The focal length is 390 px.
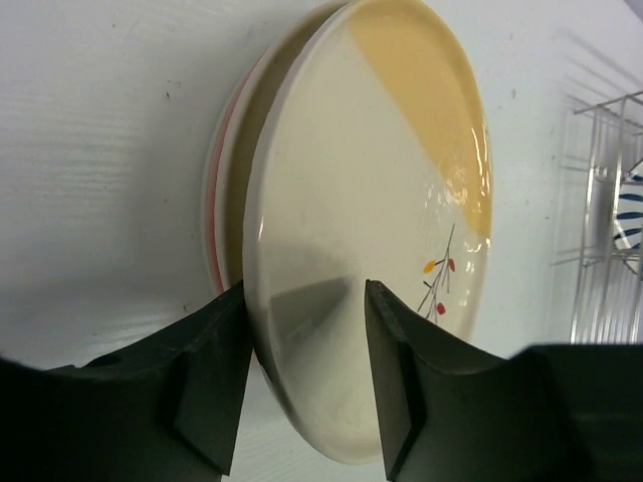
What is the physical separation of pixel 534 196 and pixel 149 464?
390 millimetres

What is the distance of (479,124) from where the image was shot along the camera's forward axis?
0.787 ft

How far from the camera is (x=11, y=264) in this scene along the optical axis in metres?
0.136

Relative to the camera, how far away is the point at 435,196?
22.2 centimetres

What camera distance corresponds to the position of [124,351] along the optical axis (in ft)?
0.269

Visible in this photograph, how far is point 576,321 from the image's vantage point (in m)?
0.477

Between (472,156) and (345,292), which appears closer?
(345,292)

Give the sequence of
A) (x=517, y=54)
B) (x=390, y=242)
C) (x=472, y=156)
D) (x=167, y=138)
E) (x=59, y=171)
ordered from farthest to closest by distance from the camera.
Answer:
1. (x=517, y=54)
2. (x=472, y=156)
3. (x=390, y=242)
4. (x=167, y=138)
5. (x=59, y=171)

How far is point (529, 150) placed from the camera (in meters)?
0.353

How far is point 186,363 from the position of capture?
0.259 feet

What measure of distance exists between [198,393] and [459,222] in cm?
19.9

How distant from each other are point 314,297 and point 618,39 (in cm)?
51.8

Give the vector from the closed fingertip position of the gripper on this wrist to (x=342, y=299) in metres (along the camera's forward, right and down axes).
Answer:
(0.012, 0.013, 0.005)

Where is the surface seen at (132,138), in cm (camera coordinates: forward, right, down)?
(15.5, -7.6, -4.3)

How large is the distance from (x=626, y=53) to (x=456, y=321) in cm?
44.7

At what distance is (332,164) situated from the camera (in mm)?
152

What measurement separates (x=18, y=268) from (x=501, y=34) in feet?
1.128

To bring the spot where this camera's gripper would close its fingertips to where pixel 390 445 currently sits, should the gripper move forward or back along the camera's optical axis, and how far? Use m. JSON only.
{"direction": "back", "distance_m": 0.051}

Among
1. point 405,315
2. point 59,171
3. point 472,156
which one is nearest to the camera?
point 405,315

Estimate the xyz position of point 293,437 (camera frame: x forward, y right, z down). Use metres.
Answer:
(0.224, -0.017, 0.109)

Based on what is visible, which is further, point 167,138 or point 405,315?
point 167,138

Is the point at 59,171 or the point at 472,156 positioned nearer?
the point at 59,171

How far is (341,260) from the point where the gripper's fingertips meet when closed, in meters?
0.020

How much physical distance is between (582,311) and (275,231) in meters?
0.497

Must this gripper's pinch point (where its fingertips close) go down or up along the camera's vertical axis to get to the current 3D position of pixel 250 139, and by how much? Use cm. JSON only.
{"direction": "up", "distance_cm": 5.4}

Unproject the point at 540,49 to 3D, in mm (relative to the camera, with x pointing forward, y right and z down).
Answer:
(342, 190, -173)

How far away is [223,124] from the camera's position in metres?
0.165
